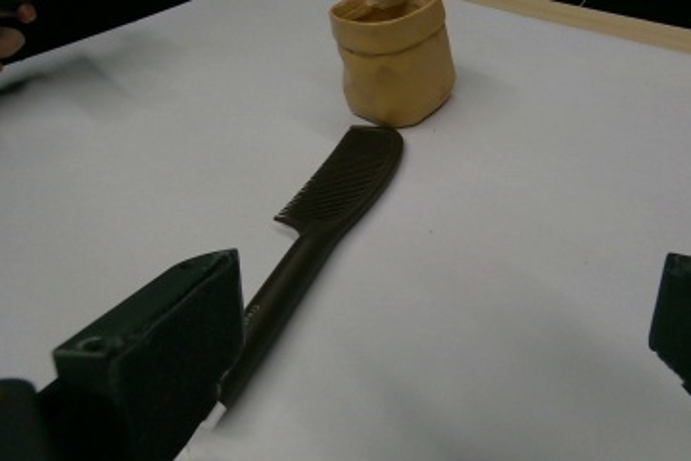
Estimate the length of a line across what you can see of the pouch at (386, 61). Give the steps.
Physical size: about 7.5 cm
Edges: (344, 68), (450, 51)
Apparent size = sqrt((450 - 344)^2 + (68 - 51)^2) = 107 px
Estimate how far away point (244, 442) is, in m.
0.172
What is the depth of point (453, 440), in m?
0.164
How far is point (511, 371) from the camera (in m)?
0.179
